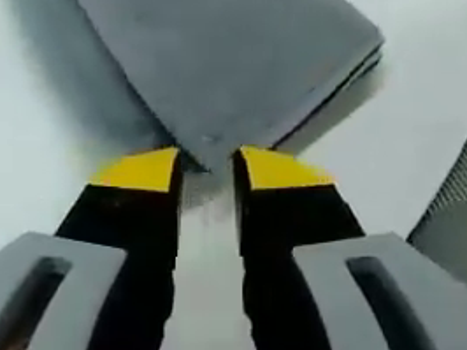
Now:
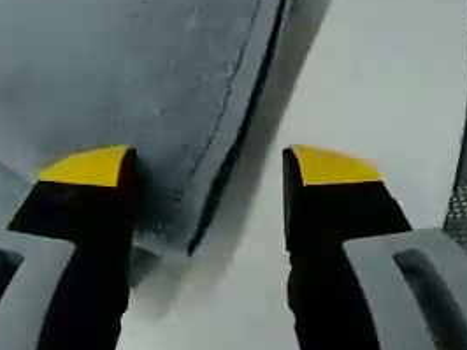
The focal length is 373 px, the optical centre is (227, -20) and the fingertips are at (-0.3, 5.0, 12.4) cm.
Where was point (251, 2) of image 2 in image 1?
[327, 67]
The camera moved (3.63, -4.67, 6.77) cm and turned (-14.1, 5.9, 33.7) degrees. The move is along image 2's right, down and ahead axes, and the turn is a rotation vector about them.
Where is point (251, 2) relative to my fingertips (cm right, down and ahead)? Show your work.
Same point in image 1: (327, 67)
Lens distortion: small
Without the rotation = (327, 67) rotated by (14.1, -5.9, -33.7) degrees = (292, -79)
Parallax in y = -79 - 2 = -81 px
Pixels from centre = -79 - (-20) = -59 px
Depth = (focal length * move down - pixels from centre * move ahead) / parallax = (373 * (-4.67) - (-59) * 6.77) / (-81) = (-1741.91 - (-399.43)) / (-81) = -1342.48 / (-81) = 16.6 cm
Right of the camera = (x - centre x) * depth / focal length = (251 - 227) * 16.6 / 373 = 1.1 cm
Down from the camera = (y - centre y) * depth / focal length = (2 - (-20)) * 16.6 / 373 = 1.0 cm
Offset = (right, down, depth) - fingertips = (1.1, 1.0, 16.6) - (-0.3, 5.0, 12.4) = (1.4, -4.0, 4.2) cm
Between the fingers? no
